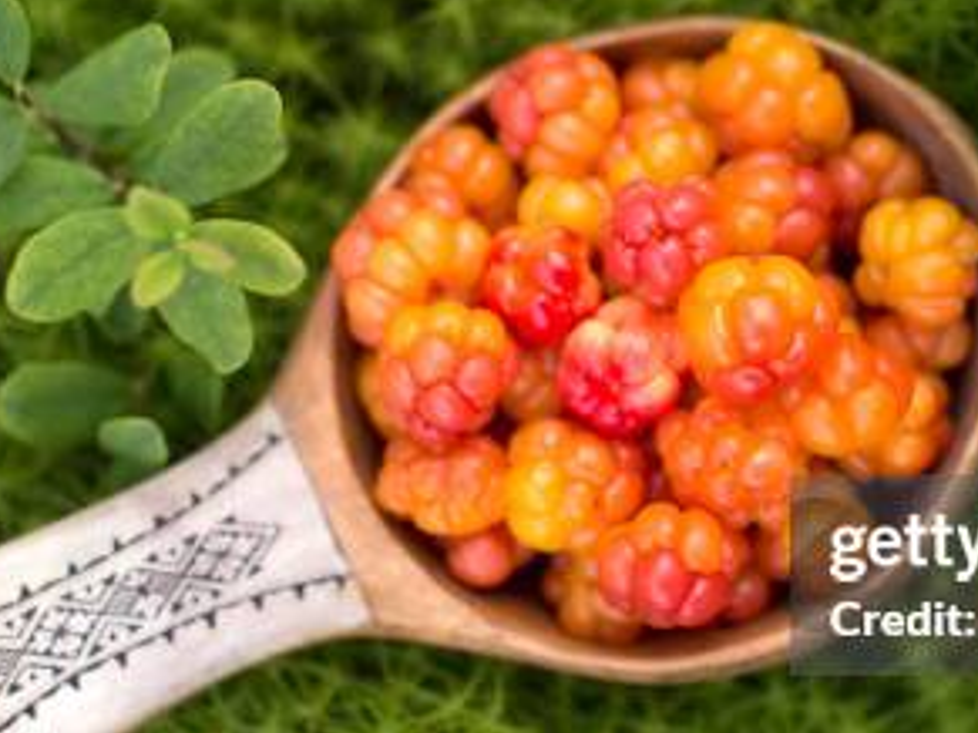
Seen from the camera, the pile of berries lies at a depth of forty centimetres.
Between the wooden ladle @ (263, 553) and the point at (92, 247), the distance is six centimetres.
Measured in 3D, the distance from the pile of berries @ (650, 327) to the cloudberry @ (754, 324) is two centimetres.
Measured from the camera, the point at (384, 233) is forty-two centimetres away.
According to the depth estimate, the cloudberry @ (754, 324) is thirty-nine centimetres from the camera.
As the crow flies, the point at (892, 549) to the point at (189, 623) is ten centimetres.
